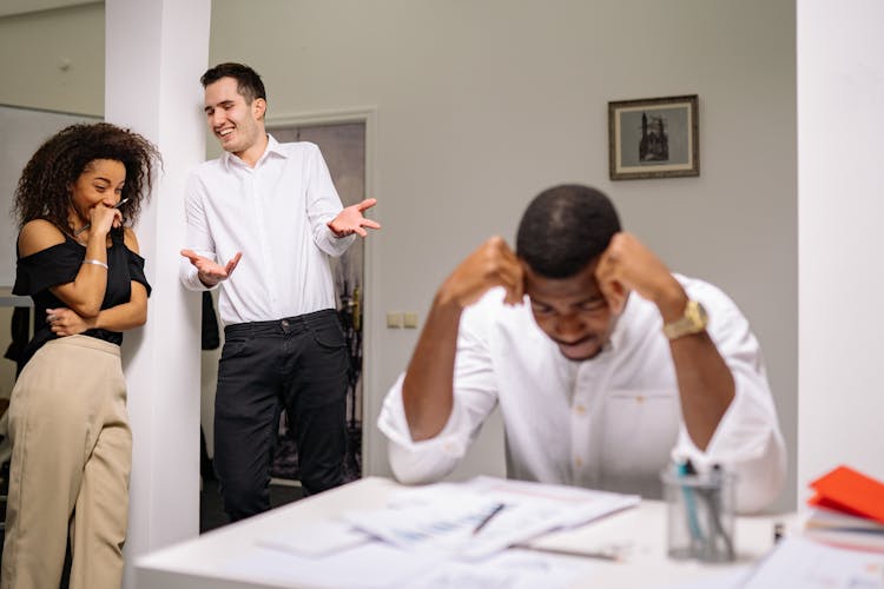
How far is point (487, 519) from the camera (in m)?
1.35
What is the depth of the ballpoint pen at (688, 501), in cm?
116.2
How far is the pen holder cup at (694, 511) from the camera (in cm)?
116.1
